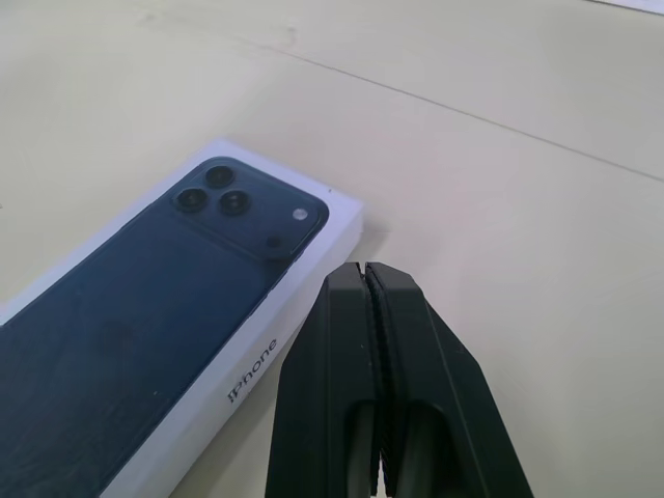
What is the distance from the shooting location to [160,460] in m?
0.11

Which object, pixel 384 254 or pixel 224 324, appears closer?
pixel 224 324

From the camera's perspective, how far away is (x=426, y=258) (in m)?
0.18

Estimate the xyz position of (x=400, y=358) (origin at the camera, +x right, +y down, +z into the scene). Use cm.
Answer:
(1.2, 1.7, 6.3)

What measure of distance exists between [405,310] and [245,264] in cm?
8.9

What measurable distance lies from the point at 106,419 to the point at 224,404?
3.4cm

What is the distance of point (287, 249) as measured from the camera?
0.499 ft

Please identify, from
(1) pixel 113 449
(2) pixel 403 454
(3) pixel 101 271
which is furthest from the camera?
(3) pixel 101 271

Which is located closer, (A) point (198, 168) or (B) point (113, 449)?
(B) point (113, 449)

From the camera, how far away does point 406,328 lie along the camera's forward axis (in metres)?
0.07

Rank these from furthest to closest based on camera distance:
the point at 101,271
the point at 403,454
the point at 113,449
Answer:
the point at 101,271, the point at 113,449, the point at 403,454

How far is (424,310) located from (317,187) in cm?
11.1

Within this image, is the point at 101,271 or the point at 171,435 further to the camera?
the point at 101,271

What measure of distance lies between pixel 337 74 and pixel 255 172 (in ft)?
0.49

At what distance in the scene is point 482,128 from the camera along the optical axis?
24.8 centimetres

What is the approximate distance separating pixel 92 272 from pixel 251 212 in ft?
0.21

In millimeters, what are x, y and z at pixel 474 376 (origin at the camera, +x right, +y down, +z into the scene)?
(23, 20, 63)

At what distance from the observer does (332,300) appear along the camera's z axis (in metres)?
0.07

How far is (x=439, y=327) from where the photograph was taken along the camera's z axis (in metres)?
0.07

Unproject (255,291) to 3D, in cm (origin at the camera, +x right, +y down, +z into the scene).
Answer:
(-2.4, 1.4, 14.2)

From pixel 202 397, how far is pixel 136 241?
7.3cm

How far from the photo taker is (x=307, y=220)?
161 millimetres

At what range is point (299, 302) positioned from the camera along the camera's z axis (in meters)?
0.14
